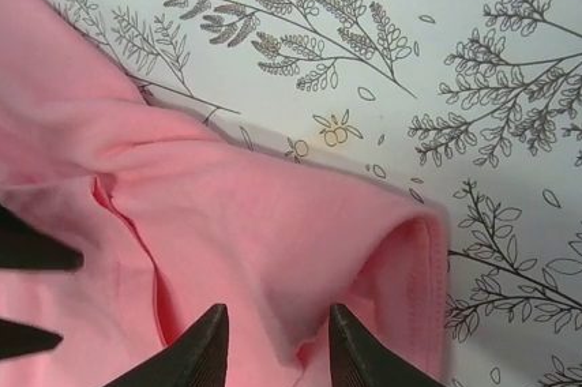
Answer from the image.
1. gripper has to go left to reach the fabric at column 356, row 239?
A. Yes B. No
B. No
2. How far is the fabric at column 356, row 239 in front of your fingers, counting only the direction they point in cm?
1.6 cm
